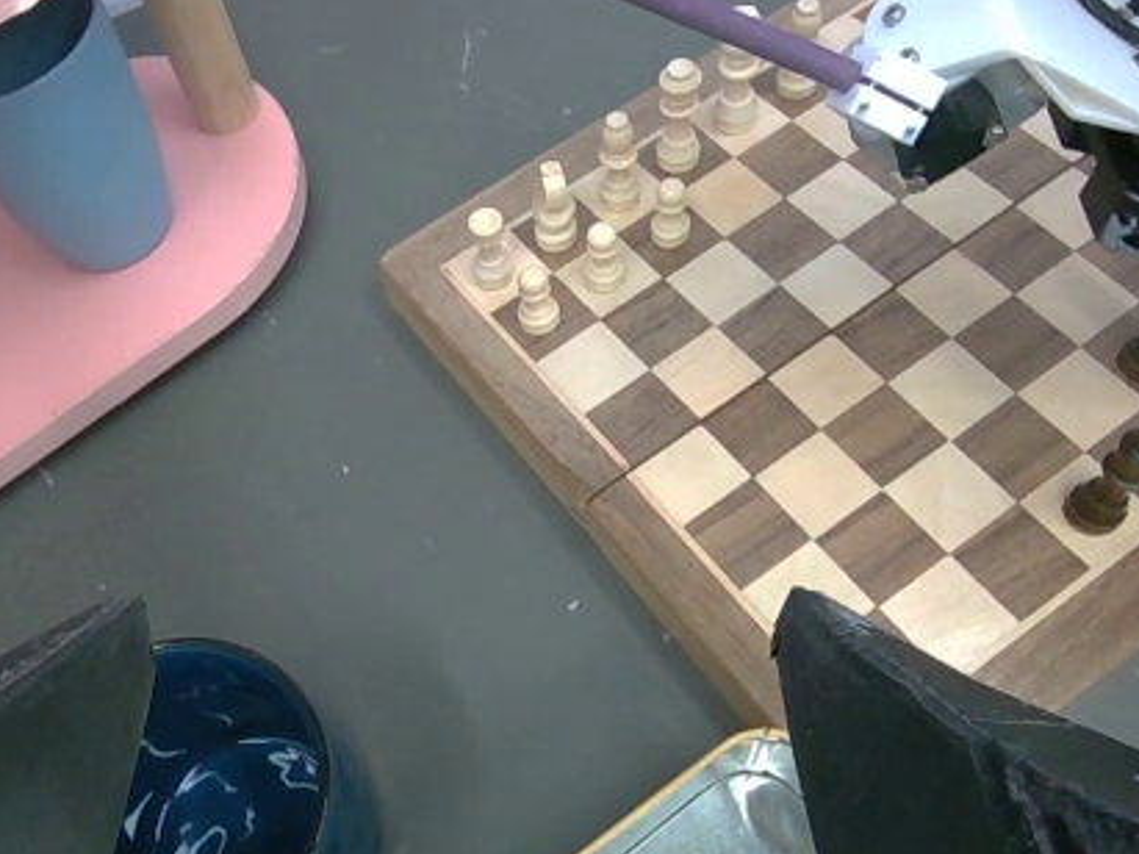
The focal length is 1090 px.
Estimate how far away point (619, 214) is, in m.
0.435
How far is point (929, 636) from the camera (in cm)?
33.9
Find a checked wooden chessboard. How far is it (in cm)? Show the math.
Position in the image: (846, 397)
Edges: (638, 100), (1115, 662)
Size in the image = sqrt((1115 - 638)^2 + (662 - 100)^2) = 737 px
Real size: about 27.8 cm
Depth = focal length * real size / size in the image = 1090 * 27.8 / 737 = 41.1 cm
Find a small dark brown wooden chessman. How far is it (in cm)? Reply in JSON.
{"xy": [1093, 503], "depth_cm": 33.8}
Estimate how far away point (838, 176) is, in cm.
42.9
